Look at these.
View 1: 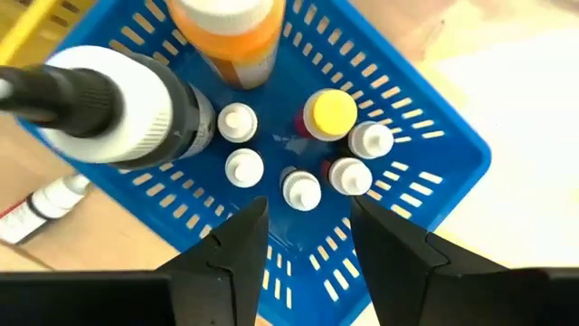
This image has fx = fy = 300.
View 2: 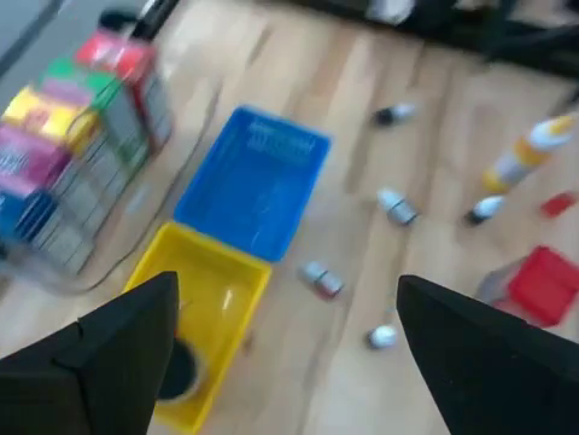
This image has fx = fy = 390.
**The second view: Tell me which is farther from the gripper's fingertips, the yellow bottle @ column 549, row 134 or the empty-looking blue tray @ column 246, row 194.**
The yellow bottle

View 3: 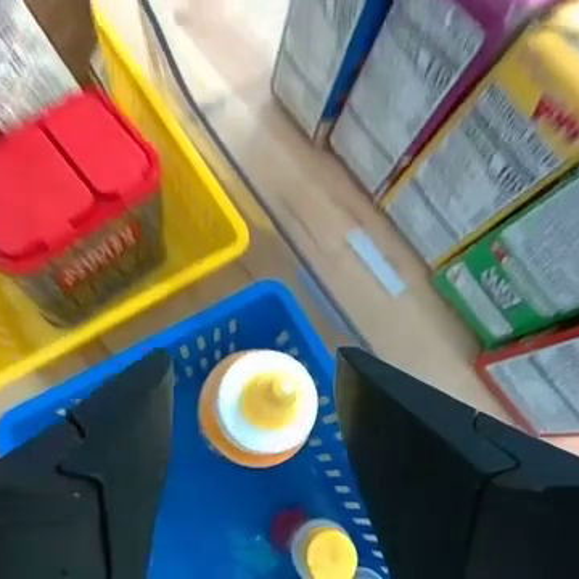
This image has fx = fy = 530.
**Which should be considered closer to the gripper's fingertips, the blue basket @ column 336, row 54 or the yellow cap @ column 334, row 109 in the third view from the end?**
The yellow cap

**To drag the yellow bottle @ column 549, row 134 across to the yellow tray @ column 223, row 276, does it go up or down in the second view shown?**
Down

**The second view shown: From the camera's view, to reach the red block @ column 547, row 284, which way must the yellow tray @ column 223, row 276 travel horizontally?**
Right

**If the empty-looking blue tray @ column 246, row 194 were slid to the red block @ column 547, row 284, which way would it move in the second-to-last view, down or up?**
Down

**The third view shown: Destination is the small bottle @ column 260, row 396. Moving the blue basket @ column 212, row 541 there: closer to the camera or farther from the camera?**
Closer

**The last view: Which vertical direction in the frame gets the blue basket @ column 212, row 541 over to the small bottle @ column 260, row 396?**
Up

